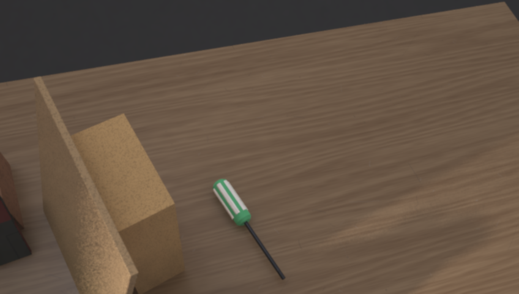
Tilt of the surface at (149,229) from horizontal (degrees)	90
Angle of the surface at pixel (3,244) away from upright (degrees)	24
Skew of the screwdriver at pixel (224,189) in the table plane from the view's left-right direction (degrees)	56
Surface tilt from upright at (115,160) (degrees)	90
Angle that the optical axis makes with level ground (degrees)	60
